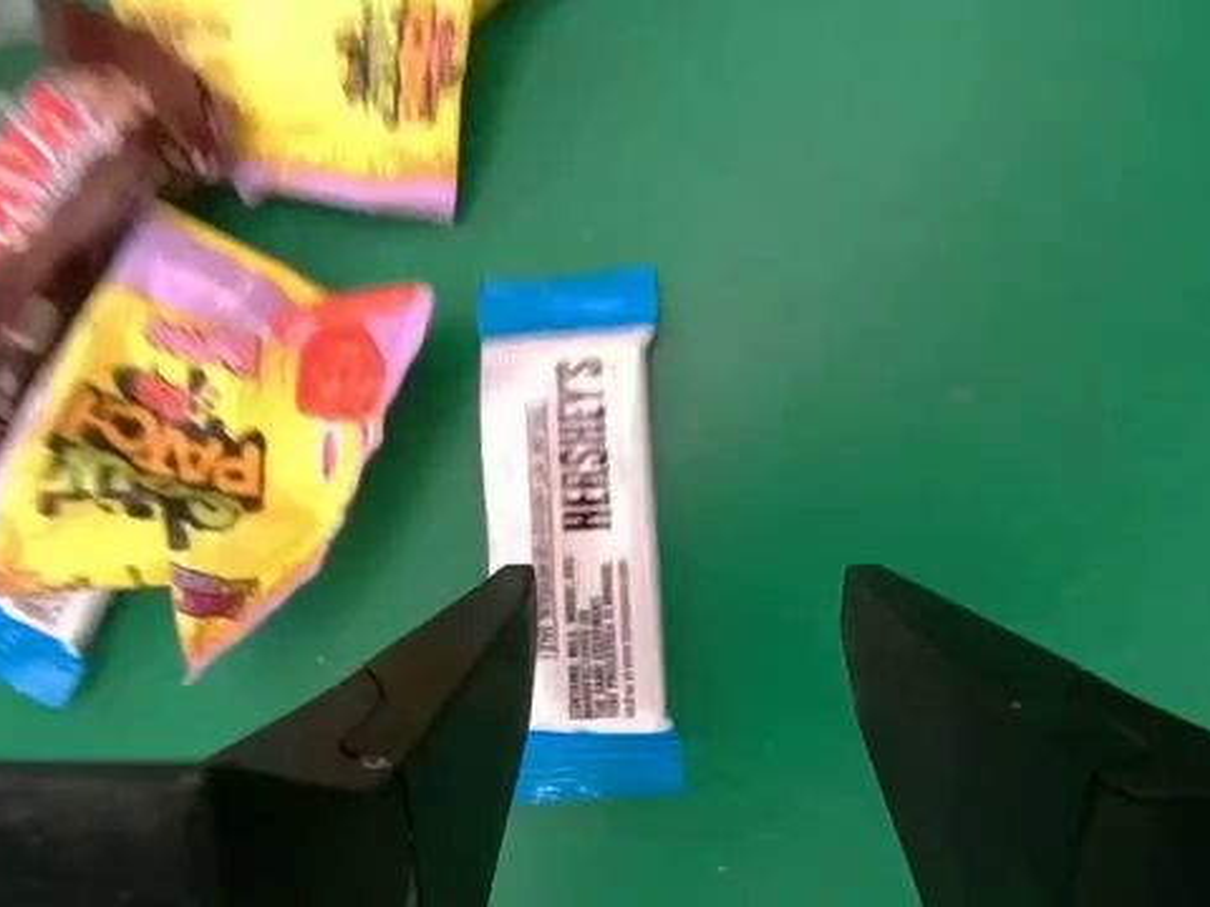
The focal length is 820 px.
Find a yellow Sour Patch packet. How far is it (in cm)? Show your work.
Location: (192, 439)
Endpoints: (48, 373), (348, 500)
Size in the image = √((348 - 48)² + (500 - 373)²) = 326 px
Actual size ≈ 5.9 cm
Distance = focal length · actual size / size in the image = 820 · 5.9 / 326 = 14.8 cm
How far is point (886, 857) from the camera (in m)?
0.14
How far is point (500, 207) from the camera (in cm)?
16.1
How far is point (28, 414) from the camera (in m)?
0.15
